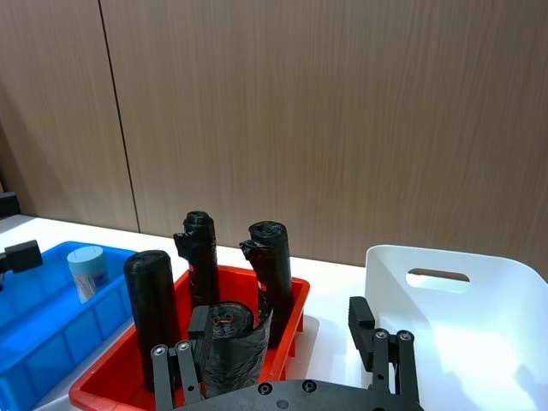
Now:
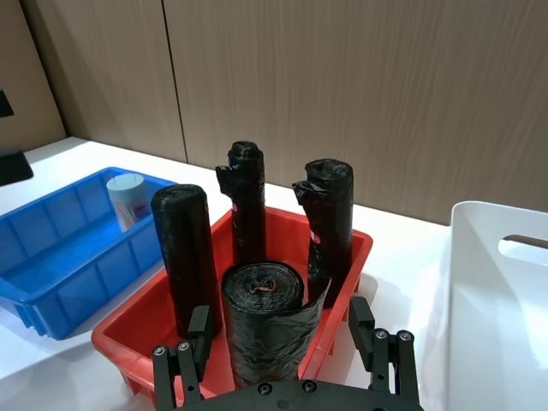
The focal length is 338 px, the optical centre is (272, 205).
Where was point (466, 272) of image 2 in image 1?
[386, 303]
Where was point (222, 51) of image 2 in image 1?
[170, 134]
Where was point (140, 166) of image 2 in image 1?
[94, 238]
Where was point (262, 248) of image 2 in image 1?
[217, 302]
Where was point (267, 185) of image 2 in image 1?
[218, 247]
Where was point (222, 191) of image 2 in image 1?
[179, 254]
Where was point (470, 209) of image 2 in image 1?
[380, 251]
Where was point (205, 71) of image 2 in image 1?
[155, 151]
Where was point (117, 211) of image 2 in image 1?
[77, 282]
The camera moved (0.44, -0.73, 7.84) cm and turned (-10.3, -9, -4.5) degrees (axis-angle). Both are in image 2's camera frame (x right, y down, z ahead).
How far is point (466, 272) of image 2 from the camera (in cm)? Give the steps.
Same point in image 1: (386, 303)
Lens distortion: small
With the camera's turn undone = (386, 303) rotated by (10.3, 9, 4.5) degrees = (437, 255)
Parallax in x = 437 − 466 = -29 px
Pixels from centre = 437 − 272 = 165 px
Depth = (focal length × move right − pixels from centre × move ahead) ÷ parallax = (338 × 0.44 − 165 × 7.84) ÷ (-29) = (148.72 − 1293.6) ÷ (-29) = -1144.88 ÷ (-29) = 39.5 cm
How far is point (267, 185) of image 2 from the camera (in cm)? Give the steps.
Same point in image 1: (218, 247)
Lens distortion: small
With the camera's turn undone = (218, 247) rotated by (10.3, 9, 4.5) degrees = (271, 184)
Parallax in x = 271 − 267 = 4 px, too small to triangulate
Depth by eye ≈ 64.4 cm
